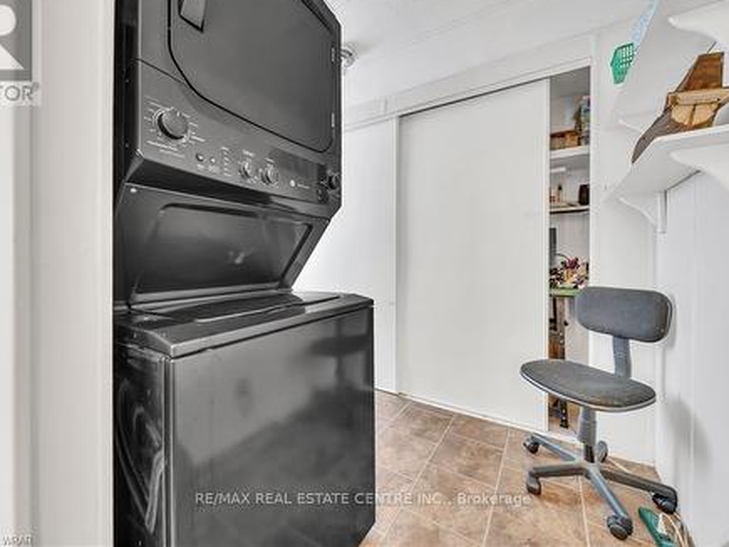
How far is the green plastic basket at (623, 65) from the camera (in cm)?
180.3
